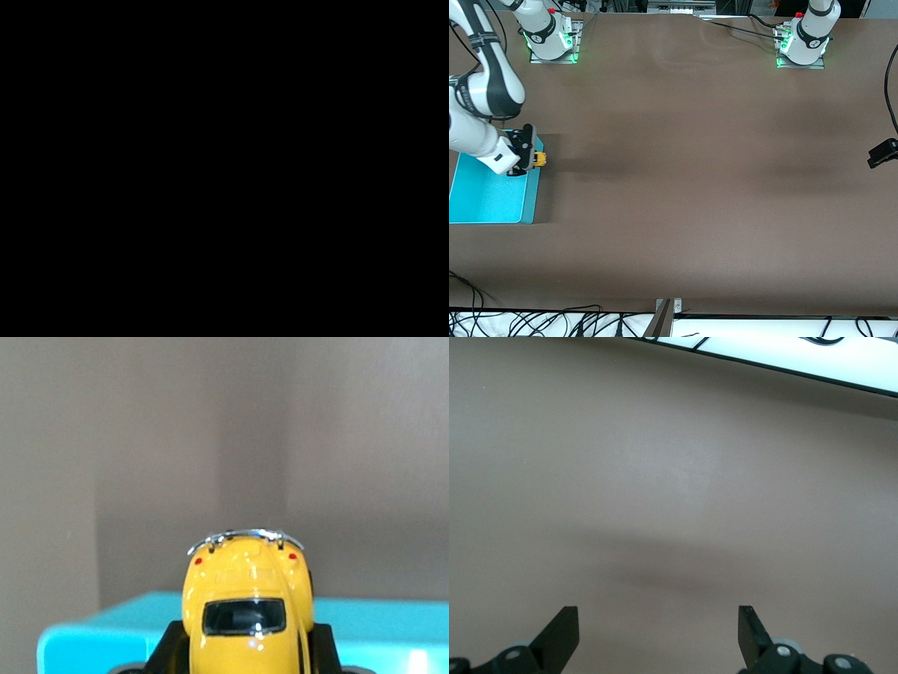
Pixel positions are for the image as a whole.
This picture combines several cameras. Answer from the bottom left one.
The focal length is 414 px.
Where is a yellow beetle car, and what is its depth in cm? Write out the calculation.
Location: (247, 650)
Opposite edges: (188, 645), (310, 637)
Size in the image = sqrt((310 - 188)**2 + (645 - 637)**2) = 122 px
True size ~ 4.0 cm
Depth = focal length * true size / size in the image = 414 * 4.0 / 122 = 13.6 cm
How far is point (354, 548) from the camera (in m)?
0.29
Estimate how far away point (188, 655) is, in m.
0.15
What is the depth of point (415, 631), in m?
0.23
